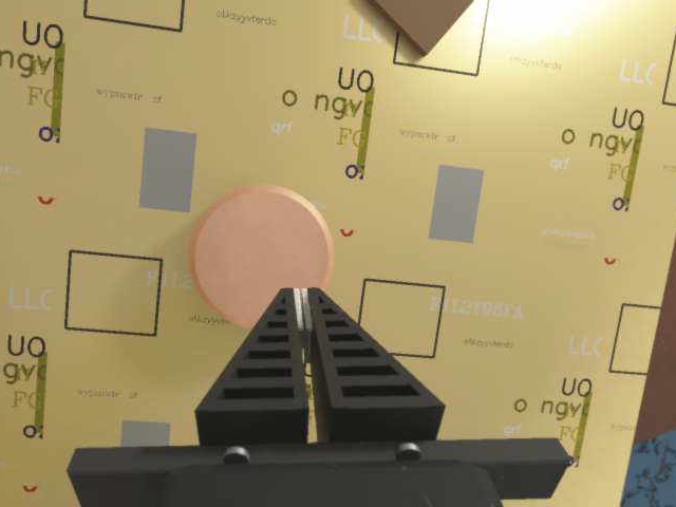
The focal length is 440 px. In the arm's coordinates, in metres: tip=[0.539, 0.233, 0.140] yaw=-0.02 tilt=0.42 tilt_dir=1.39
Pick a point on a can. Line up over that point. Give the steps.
Can: pixel (258, 250)
Going straight down, the gripper lands at: (272, 260)
Error right in the image ≈ -0.008 m
Error up in the image ≈ 0.006 m
Image right, in the arm's axes = (cos(yaw), sin(yaw)) = (cos(-0.02), sin(-0.02)) = (1.000, -0.020)
Image up, in the arm's axes = (-sin(yaw), cos(yaw)) = (0.020, 1.000)
Move = error right × image right + error up × image up = -0.008 × (1.000, -0.020) + 0.006 × (0.020, 1.000) = (-0.008, 0.006) m
Target = tip + move = (0.539, 0.233) + (-0.008, 0.006) = (0.531, 0.239) m
Length of the move = √((-0.008)² + 0.006²) = 0.010 m
Already lined up (within 0.02 m)? 0.010 < 0.02, so yes
